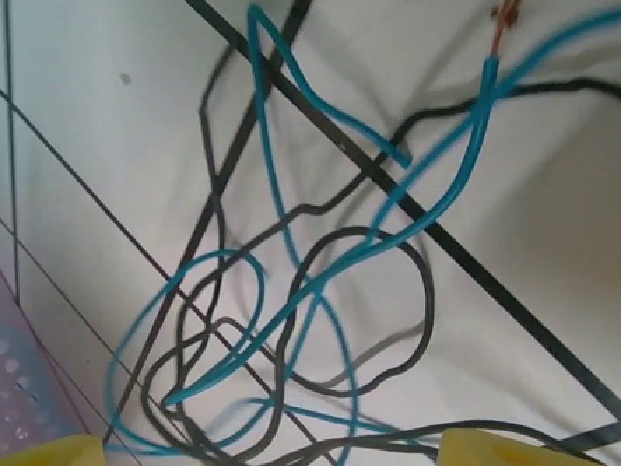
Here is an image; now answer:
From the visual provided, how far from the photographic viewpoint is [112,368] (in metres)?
0.282

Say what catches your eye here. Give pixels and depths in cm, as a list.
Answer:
- knot (273,349): 17.3 cm

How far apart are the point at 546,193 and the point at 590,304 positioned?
0.86 inches

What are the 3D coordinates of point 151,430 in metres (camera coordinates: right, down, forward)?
(-0.086, 0.107, 0.289)

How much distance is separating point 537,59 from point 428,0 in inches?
0.79

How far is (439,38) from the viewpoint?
0.095m

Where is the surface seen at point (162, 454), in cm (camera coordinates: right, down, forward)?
(-8.2, 12.3, 29.7)

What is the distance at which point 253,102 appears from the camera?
0.128 meters

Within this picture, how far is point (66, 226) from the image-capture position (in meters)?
0.232

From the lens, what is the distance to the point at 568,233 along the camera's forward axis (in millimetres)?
98

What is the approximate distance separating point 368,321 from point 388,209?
0.034m

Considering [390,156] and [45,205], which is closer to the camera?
[390,156]

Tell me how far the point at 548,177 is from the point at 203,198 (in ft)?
0.308

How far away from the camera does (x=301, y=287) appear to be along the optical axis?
14.8 centimetres

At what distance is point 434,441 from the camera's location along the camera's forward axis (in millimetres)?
146

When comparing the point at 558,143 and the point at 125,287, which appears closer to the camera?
the point at 558,143

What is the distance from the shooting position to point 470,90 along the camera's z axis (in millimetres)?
96

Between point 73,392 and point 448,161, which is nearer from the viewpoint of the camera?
point 448,161
